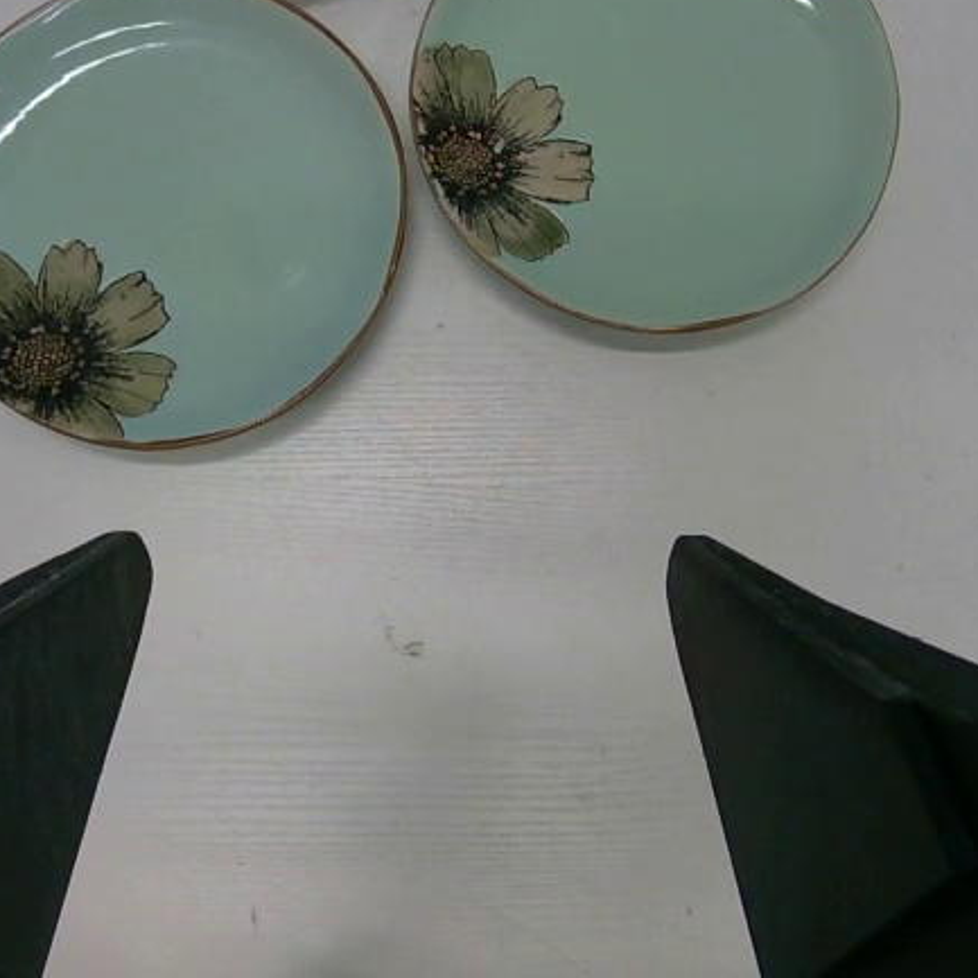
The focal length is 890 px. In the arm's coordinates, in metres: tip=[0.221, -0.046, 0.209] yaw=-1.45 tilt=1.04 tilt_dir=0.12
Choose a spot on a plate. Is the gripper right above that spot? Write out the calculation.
Plate: pixel (150, 256)
Spot straight below the gripper: (427, 572)
Gap right in the image ≈ -0.114 m
Gap up in the image ≈ 0.128 m
Image right, in the arm's axes = (cos(yaw), sin(yaw)) = (cos(-1.45), sin(-1.45)) = (0.121, -0.993)
Image up, in the arm's axes = (-sin(yaw), cos(yaw)) = (0.993, 0.121)
Move = gap right × image right + gap up × image up = -0.114 × (0.121, -0.993) + 0.128 × (0.993, 0.121) = (0.113, 0.129) m
New position = tip + move = (0.221, -0.046) + (0.113, 0.129) = (0.334, 0.083) m
Distance to move = √(0.113² + 0.129²) = 0.171 m
Lined up (within 0.02 m)? 0.171 ≥ 0.02, so no
